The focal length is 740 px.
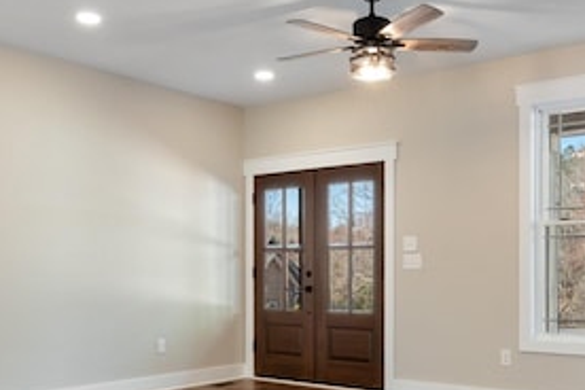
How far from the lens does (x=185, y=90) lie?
714 centimetres

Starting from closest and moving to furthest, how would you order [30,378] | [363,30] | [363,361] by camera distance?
[363,30] → [30,378] → [363,361]

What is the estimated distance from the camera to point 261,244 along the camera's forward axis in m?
7.66

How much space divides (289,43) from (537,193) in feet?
7.49

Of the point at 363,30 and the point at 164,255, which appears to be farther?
the point at 164,255

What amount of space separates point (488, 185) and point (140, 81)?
3.21 metres

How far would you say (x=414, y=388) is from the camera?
6330 mm

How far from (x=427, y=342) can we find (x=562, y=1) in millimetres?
2961

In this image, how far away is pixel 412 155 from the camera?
21.6 feet

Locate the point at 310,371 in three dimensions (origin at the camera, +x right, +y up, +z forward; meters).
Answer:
(0.18, -1.75, 7.13)

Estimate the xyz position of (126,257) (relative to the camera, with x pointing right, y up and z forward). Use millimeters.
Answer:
(-1473, -567, 6537)

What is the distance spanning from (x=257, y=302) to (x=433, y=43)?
3.90m

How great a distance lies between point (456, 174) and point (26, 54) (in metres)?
3.61

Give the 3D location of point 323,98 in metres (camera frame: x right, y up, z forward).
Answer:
(0.30, 0.91, 7.26)

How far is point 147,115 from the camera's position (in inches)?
271

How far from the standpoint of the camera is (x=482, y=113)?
618 cm

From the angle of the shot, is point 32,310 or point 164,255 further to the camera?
point 164,255

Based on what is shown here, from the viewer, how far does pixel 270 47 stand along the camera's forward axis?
5798 mm

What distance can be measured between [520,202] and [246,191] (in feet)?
9.75

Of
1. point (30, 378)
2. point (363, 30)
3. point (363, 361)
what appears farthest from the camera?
point (363, 361)

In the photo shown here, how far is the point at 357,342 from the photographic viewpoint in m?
6.82

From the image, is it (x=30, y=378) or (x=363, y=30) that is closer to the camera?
(x=363, y=30)

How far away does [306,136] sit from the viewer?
24.1 ft
